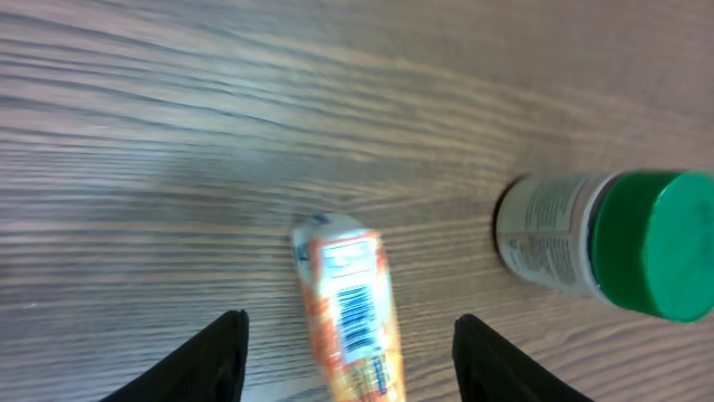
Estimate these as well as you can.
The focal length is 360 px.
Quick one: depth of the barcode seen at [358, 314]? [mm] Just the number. 129
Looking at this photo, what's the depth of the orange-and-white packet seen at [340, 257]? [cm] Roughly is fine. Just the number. 13
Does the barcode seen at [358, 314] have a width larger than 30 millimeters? no
